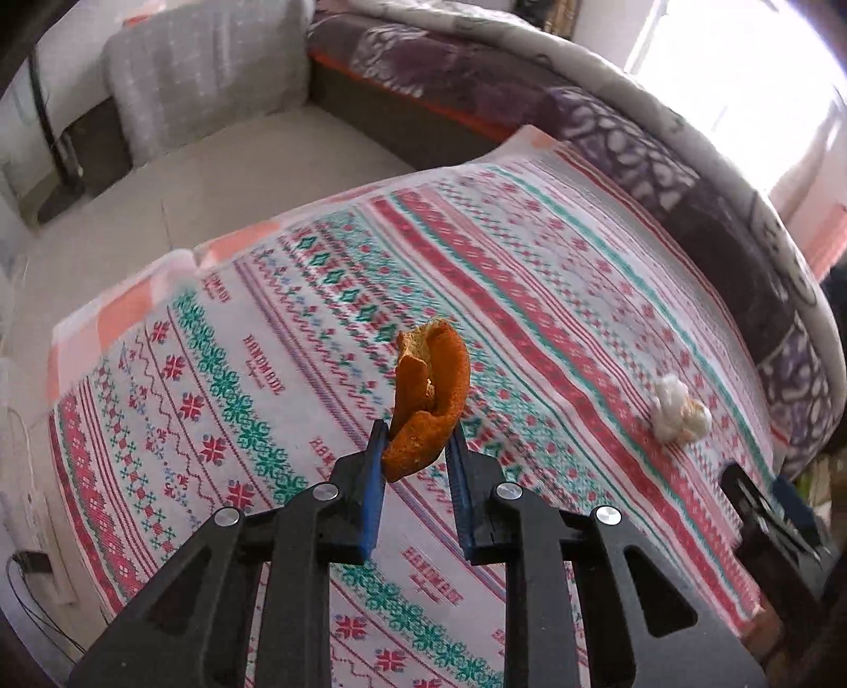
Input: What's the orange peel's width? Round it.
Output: 2 cm
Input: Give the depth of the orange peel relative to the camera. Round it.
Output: 11 cm
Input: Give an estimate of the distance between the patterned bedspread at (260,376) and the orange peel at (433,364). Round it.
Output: 10 cm
